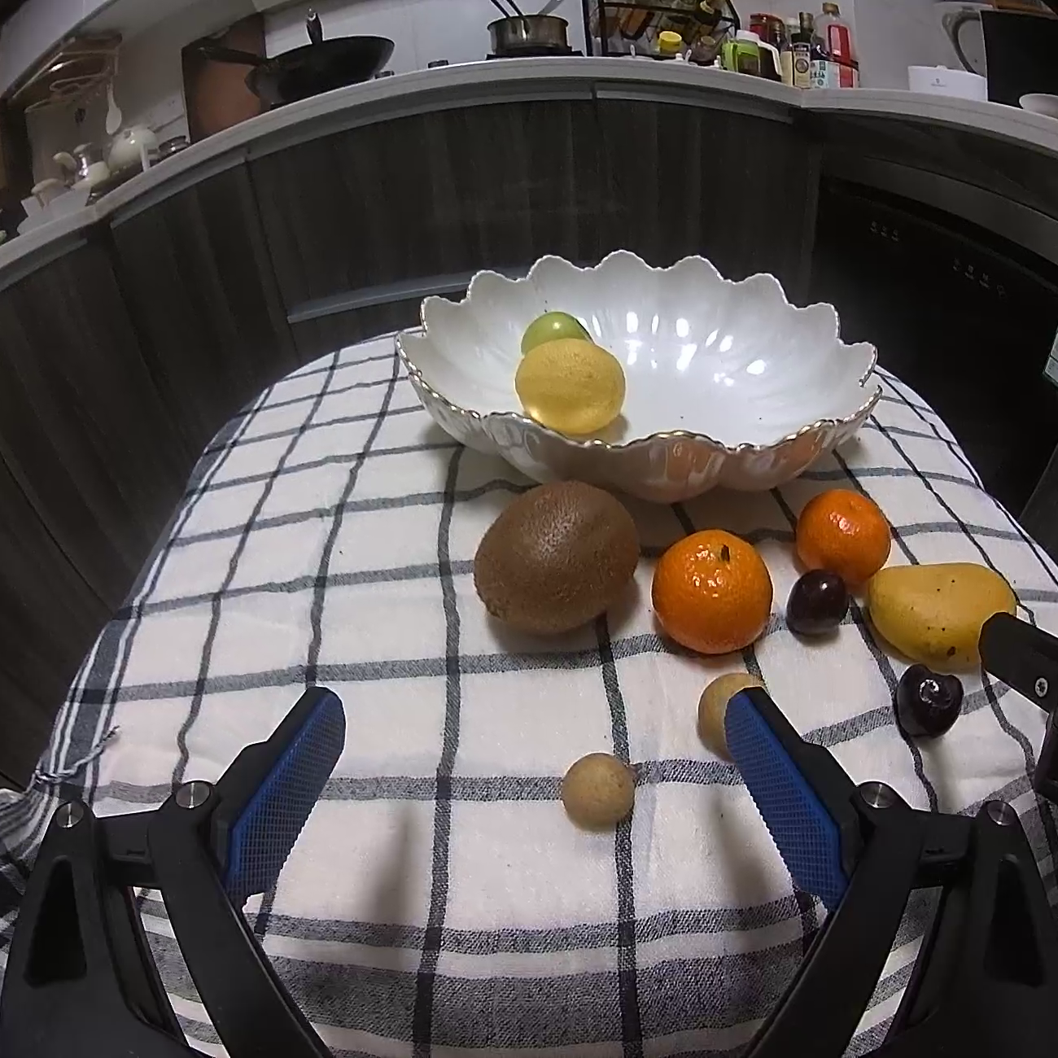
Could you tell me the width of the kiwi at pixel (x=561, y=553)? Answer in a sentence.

I'd say 0.060 m.

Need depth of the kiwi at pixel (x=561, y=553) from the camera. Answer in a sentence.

The depth is 0.170 m.

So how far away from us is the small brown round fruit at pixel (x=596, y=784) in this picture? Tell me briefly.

Approximately 0.134 m.

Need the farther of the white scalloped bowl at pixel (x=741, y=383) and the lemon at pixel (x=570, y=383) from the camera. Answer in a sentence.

The white scalloped bowl is the farther one.

